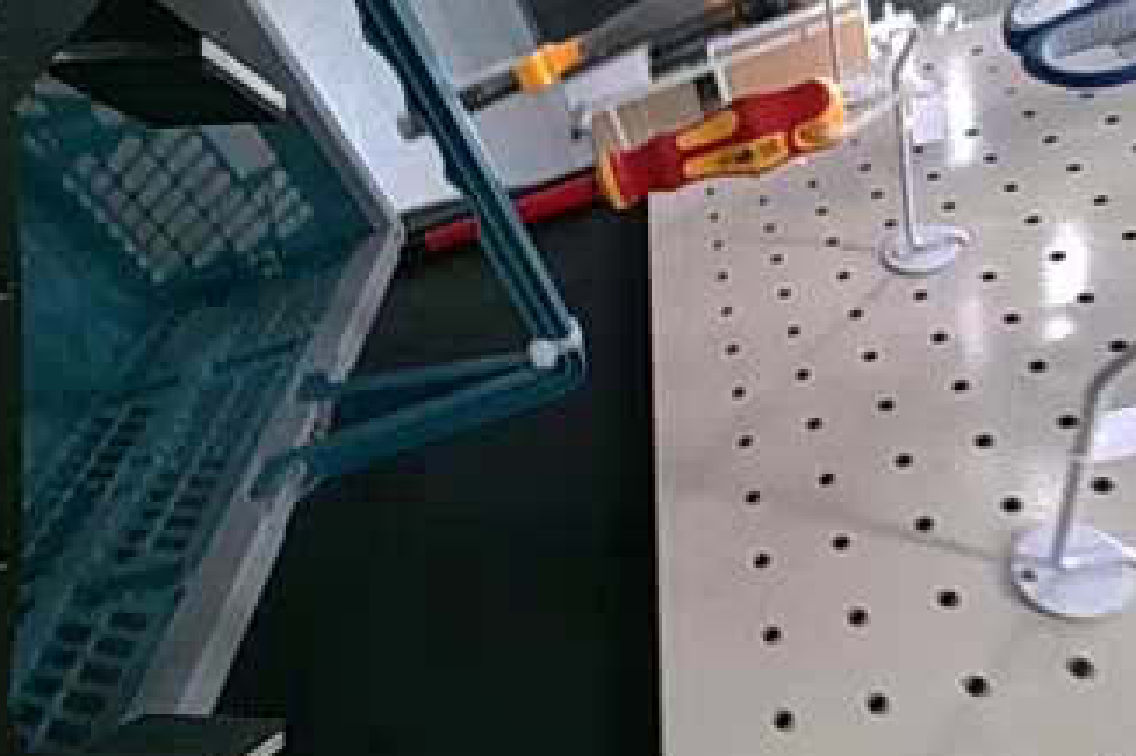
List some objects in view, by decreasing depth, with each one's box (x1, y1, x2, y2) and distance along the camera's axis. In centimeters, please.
teal plastic basket: [10, 80, 394, 749], 39.6 cm
white metal hook: [882, 28, 972, 275], 34.7 cm
orange black tool: [599, 80, 847, 209], 28.7 cm

